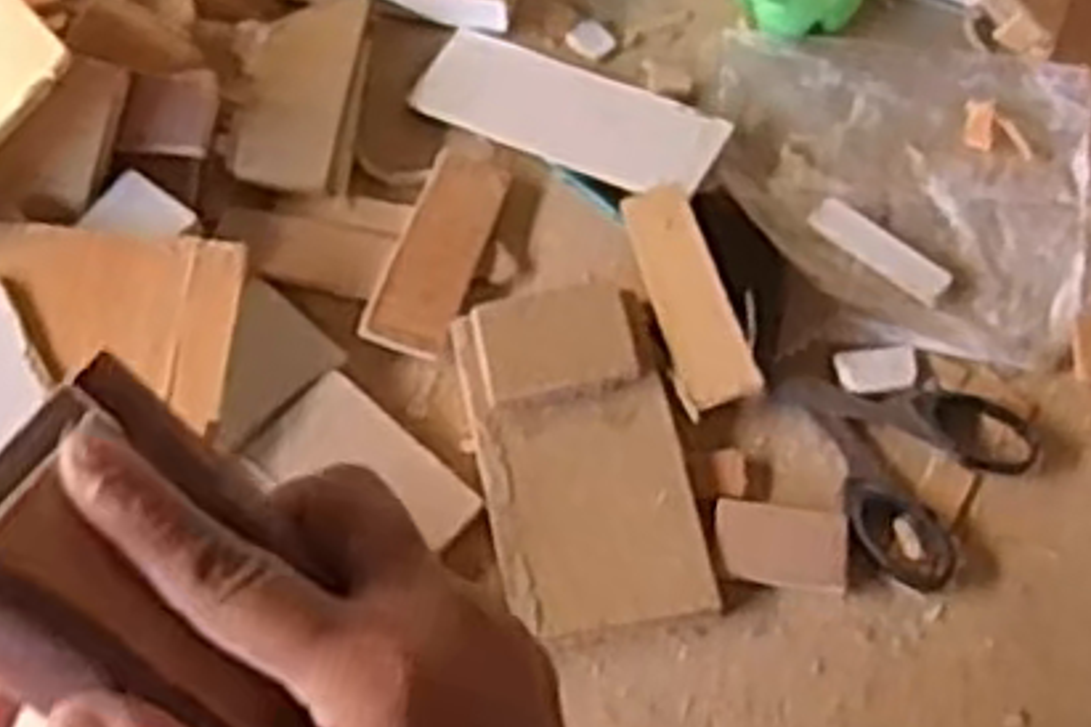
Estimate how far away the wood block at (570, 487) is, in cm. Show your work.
Edges: (543, 288), (620, 632)
Physical span ~ 13.3 cm
Span in pixels = sqrt((620 - 543)**2 + (632 - 288)**2) = 353 px
Focal length ~ 1570 px
Depth = focal length * physical span / span in pixels = 1570 * 13.3 / 353 = 59.2 cm
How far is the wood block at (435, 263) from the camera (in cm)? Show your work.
Edges: (485, 143), (391, 352)
Physical span ~ 9.3 cm
Span in pixels = sqrt((485 - 391)**2 + (352 - 143)**2) = 229 px
Depth = focal length * physical span / span in pixels = 1570 * 9.3 / 229 = 63.8 cm
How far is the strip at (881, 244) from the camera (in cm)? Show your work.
Edges: (815, 209), (945, 295)
Physical span ~ 6.4 cm
Span in pixels = sqrt((945 - 815)**2 + (295 - 209)**2) = 156 px
Depth = focal length * physical span / span in pixels = 1570 * 6.4 / 156 = 64.4 cm
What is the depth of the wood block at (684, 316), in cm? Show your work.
Edges: (654, 189), (727, 406)
Physical span ~ 9.0 cm
Span in pixels = sqrt((727 - 654)**2 + (406 - 189)**2) = 229 px
Depth = focal length * physical span / span in pixels = 1570 * 9.0 / 229 = 61.7 cm
